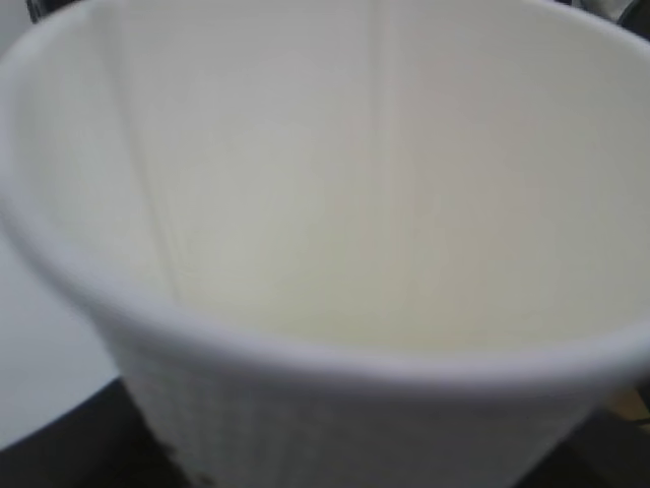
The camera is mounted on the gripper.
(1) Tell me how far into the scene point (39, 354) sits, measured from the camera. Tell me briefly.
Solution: Roughly 300 mm from the viewpoint.
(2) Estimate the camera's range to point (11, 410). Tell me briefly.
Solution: Estimated at 273 mm.
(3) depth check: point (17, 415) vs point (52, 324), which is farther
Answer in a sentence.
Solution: I'd go with point (52, 324).
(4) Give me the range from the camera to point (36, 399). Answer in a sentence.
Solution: Its depth is about 279 mm.
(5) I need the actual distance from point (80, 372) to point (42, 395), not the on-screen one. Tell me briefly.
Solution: ~22 mm
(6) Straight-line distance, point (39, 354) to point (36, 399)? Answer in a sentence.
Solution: My estimate is 31 mm.
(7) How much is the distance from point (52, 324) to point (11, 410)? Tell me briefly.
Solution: About 59 mm, straight-line.
